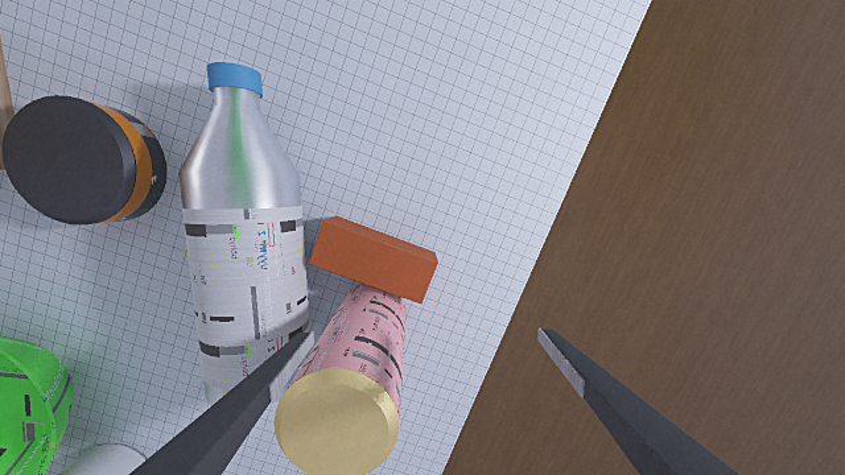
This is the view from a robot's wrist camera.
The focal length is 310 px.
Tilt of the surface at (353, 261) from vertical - 90 degrees
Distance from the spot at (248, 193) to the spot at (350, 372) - 5 inches
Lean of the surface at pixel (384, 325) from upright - 0 degrees
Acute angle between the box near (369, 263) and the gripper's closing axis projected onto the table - 22 degrees
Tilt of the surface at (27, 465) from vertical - 37 degrees
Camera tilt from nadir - 9 degrees
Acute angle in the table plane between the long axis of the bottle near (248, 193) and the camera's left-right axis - 90 degrees
